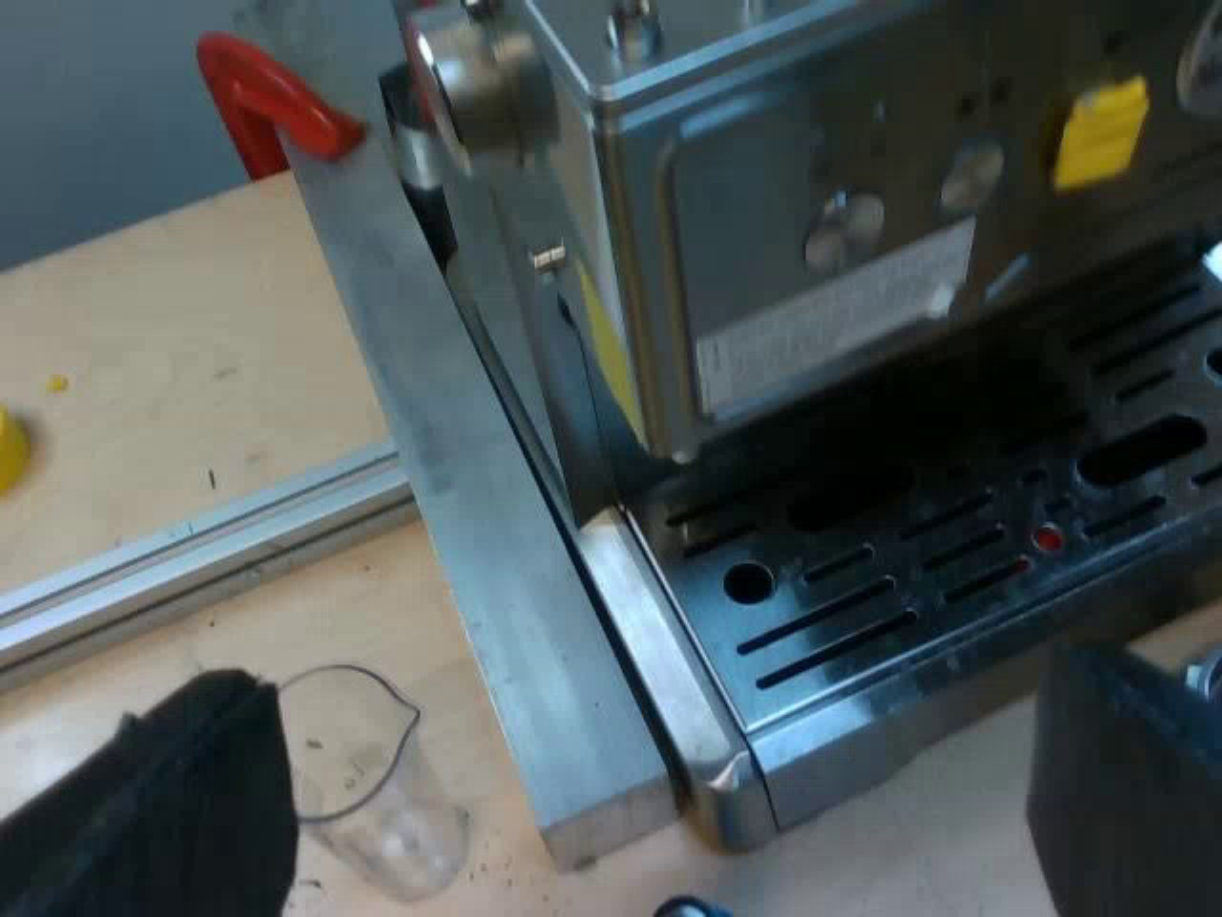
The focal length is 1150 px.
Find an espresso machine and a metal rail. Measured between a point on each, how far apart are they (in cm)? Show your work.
Espresso machine: at (821, 249), depth ≈ 24.0 cm
Metal rail: at (191, 554), depth ≈ 51.7 cm
Gap across the image ≈ 24.7 cm
Depth gap = 51.7 - 24.0 = 27.7 cm
Straight-line distance = sqrt(gap across the image^2 + depth gap^2) = sqrt(24.7^2 + 27.7^2) = 37.1 cm
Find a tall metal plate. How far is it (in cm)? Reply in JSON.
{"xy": [478, 516], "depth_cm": 48.5}
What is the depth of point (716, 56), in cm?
19.7
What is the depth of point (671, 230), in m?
0.219
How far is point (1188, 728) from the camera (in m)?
0.097
